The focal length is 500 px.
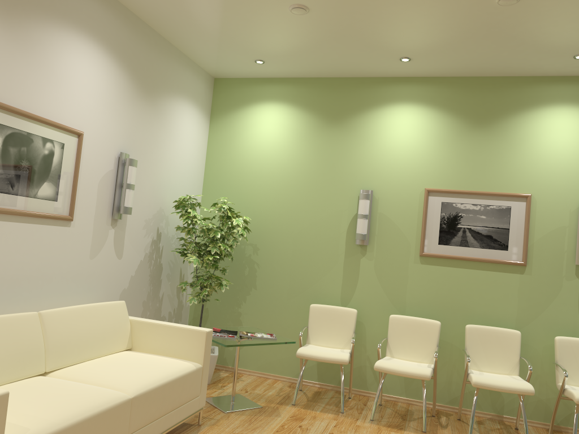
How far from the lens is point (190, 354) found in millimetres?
3886

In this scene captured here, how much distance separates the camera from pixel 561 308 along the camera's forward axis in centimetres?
470

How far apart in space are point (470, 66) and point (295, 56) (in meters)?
1.70

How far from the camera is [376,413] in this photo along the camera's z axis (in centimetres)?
460

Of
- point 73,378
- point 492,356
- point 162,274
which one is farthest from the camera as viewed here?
point 162,274

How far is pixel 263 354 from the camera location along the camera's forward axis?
5.50 m

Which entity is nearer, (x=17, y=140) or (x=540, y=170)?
(x=17, y=140)

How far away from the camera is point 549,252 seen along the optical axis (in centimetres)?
477

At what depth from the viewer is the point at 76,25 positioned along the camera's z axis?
12.3 ft

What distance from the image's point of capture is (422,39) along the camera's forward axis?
4.36 metres

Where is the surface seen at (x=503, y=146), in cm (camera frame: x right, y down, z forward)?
(212, -70, 496)

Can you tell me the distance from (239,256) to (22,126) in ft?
9.30

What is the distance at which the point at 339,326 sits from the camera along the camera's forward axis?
5.09 meters

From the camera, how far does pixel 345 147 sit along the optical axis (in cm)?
543

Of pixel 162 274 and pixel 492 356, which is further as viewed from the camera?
pixel 162 274

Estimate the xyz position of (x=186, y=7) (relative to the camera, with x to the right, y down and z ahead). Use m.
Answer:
(-0.86, -1.75, 4.19)

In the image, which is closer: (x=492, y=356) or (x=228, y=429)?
(x=228, y=429)

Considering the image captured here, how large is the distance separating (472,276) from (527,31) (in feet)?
7.45

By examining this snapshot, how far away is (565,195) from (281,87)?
3140 millimetres

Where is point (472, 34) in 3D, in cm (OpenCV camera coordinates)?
(152, -152, 416)

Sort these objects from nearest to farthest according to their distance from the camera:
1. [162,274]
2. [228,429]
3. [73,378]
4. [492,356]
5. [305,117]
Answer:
[73,378], [228,429], [492,356], [162,274], [305,117]

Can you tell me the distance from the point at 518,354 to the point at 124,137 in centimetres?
405

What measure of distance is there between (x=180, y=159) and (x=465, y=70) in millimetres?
3050
